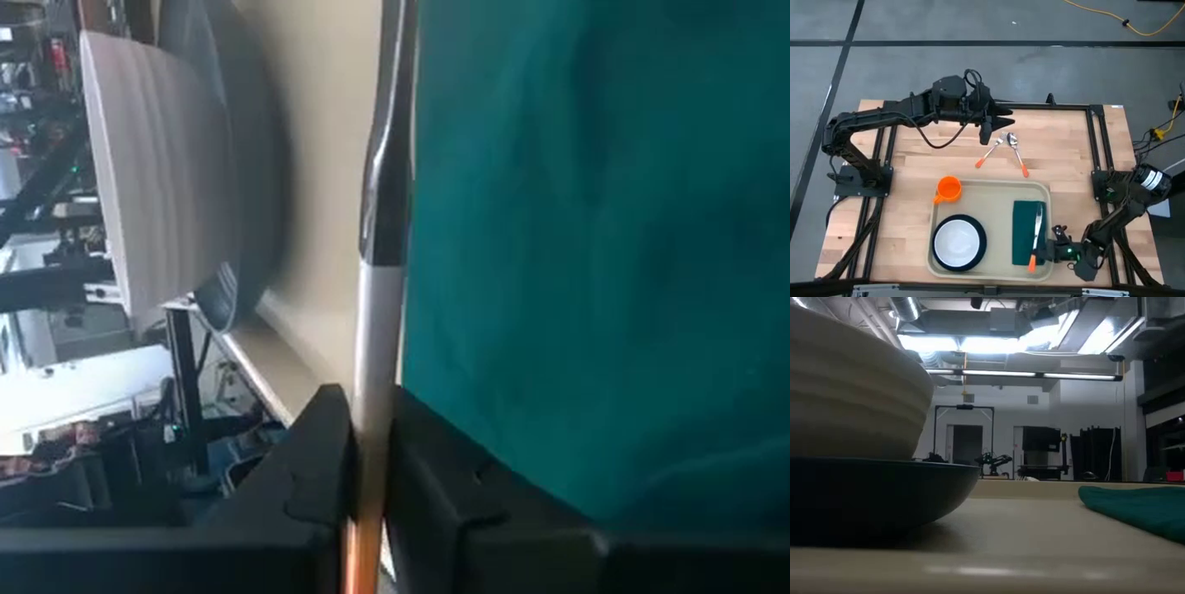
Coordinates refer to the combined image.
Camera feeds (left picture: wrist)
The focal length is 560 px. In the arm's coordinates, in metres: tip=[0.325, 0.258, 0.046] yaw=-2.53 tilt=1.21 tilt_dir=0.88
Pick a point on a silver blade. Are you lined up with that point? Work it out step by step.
Silver blade: pixel (381, 206)
Where the gripper would land if it went straight down: (547, 355)
Offset right in the picture ≈ 0.010 m (as if seen from straight overhead; perspective puts the point's pixel left of the landing spot)
Offset up in the picture ≈ 0.047 m
Picture right, in the arm's axes = (cos(yaw), sin(yaw)) = (cos(-2.53), sin(-2.53)) = (-0.819, -0.574)
Picture up, in the arm's axes = (-sin(yaw), cos(yaw)) = (0.574, -0.819)
Move = offset right × picture right + offset up × picture up = 0.010 × (-0.819, -0.574) + 0.047 × (0.574, -0.819) = (0.019, -0.044) m
Target = tip + move = (0.325, 0.258) + (0.019, -0.044) = (0.344, 0.214) m
Length of the move = √(0.019² + (-0.044)²) = 0.048 m
Lined up (within 0.02 m)? 0.048 ≥ 0.02, so no
